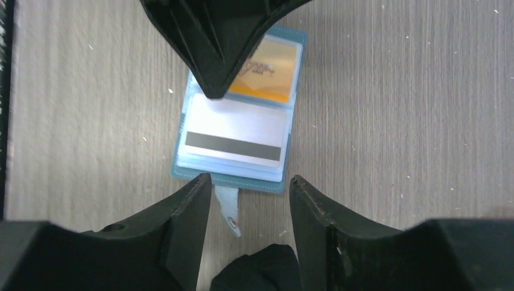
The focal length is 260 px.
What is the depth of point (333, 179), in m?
0.266
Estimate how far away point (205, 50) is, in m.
0.152
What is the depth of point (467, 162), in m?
0.294
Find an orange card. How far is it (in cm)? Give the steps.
Position in the image: (263, 81)
Opposite edges: (258, 97), (270, 39)
Size in pixels = √((270 − 258)² + (97 − 39)²) = 59 px
Actual size ≈ 5.5 cm
Distance = focal length × actual size ÷ size in pixels = 260 × 5.5 ÷ 59 = 24.2 cm
